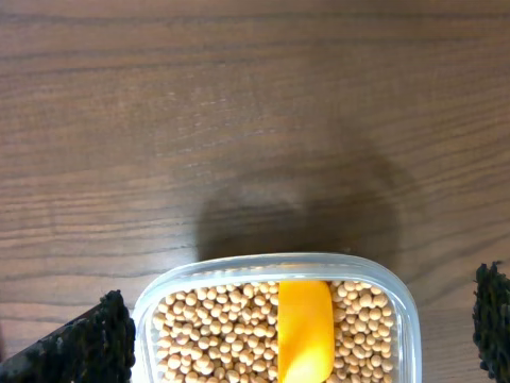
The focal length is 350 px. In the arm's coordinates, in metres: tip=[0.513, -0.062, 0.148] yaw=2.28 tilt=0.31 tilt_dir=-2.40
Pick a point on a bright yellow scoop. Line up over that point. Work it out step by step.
Bright yellow scoop: pixel (306, 309)
Spot straight below the gripper: (293, 213)
Offset right in the image ≈ 0.007 m
Offset up in the image ≈ -0.041 m
Image right, in the arm's axes = (cos(yaw), sin(yaw)) = (cos(2.28), sin(2.28)) = (-0.651, 0.759)
Image up, in the arm's axes = (-sin(yaw), cos(yaw)) = (-0.759, -0.651)
Move = offset right × image right + offset up × image up = 0.007 × (-0.651, 0.759) + (-0.041) × (-0.759, -0.651) = (0.027, 0.032) m
New position = tip + move = (0.513, -0.062) + (0.027, 0.032) = (0.540, -0.030) m
Distance to move = √(0.027² + 0.032²) = 0.042 m
Lined up before moving (within 0.02 m)? 0.042 ≥ 0.02, so no
